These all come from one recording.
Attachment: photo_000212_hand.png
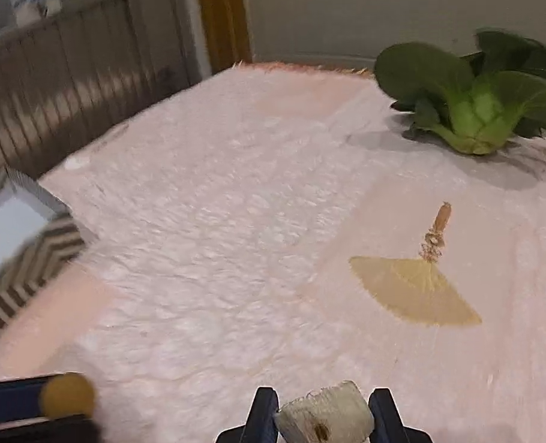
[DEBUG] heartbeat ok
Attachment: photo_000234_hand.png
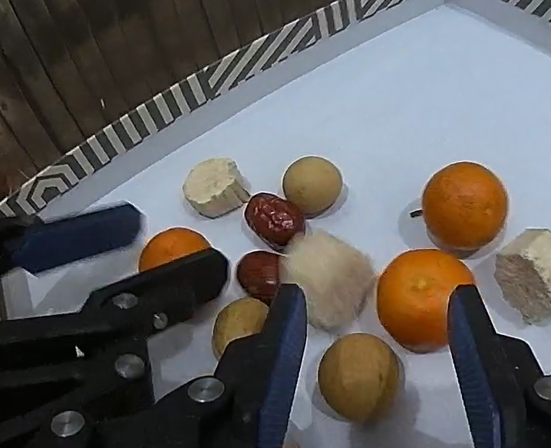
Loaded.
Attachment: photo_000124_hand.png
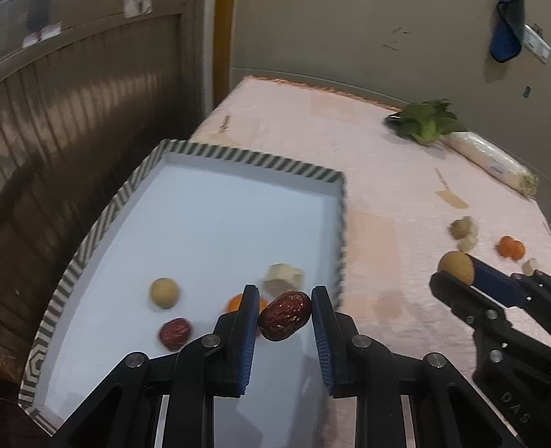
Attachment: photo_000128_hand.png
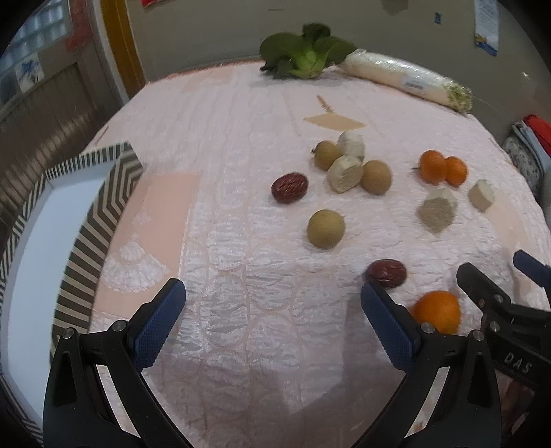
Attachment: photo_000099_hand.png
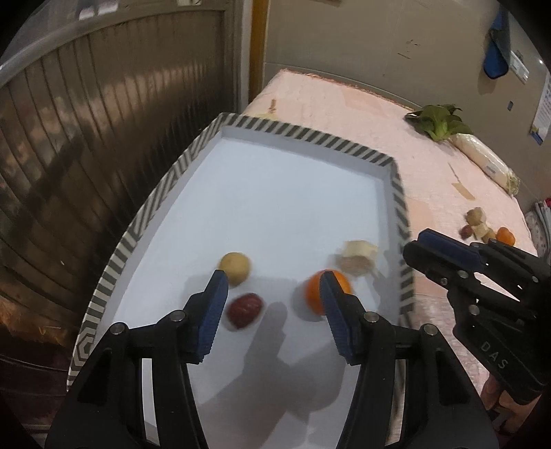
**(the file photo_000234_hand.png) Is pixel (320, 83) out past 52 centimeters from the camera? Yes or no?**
no

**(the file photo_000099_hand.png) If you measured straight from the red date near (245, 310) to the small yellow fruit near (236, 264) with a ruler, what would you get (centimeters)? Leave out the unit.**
3.3

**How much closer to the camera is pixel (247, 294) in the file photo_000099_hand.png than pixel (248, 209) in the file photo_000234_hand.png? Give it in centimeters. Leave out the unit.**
5.8

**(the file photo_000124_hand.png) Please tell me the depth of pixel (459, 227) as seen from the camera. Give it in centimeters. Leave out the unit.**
27.8

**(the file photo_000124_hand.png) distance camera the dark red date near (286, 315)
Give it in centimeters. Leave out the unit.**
10.6

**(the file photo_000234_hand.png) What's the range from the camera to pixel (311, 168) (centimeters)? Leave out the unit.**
19.5

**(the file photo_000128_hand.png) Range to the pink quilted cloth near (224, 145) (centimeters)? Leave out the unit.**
20.4

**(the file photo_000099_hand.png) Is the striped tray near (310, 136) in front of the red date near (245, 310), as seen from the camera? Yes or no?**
no

